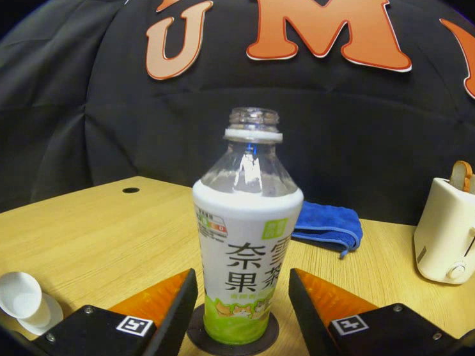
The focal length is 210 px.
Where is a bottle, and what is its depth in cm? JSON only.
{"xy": [249, 197], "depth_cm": 9.1}
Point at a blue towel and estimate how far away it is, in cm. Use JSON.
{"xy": [328, 224], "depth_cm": 33.6}
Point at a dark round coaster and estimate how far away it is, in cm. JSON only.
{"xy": [195, 336], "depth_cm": 13.8}
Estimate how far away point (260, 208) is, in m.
0.089
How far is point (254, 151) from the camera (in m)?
0.101
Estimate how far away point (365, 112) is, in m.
0.342
